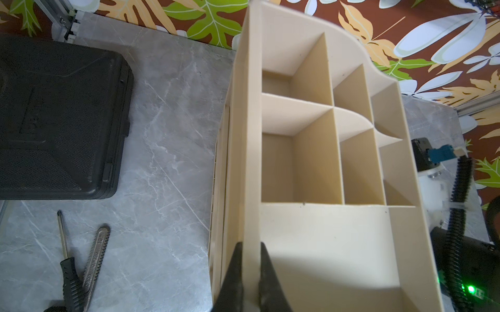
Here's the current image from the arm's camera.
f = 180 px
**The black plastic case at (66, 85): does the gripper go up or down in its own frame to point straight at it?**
up

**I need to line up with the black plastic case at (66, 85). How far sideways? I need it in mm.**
278mm left

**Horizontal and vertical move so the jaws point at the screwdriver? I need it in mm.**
248mm left, 191mm down

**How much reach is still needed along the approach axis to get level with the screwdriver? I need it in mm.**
75mm

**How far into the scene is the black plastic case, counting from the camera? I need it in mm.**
268mm

